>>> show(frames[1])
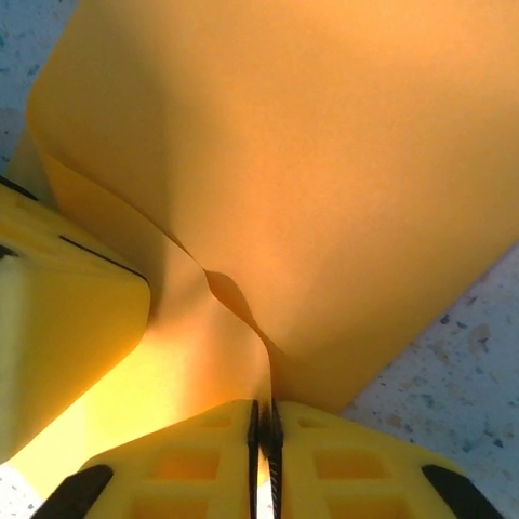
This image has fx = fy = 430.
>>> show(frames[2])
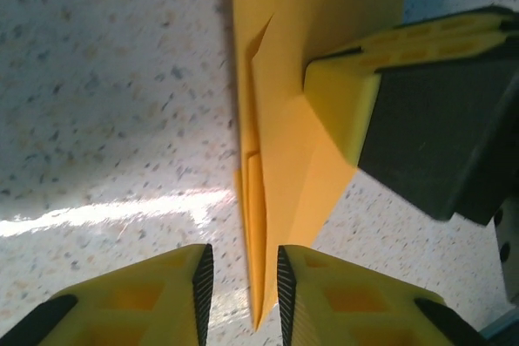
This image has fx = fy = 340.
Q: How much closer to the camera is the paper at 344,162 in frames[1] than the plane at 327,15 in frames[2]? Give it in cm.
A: 5.9
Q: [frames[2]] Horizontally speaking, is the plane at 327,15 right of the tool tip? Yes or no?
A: Yes.
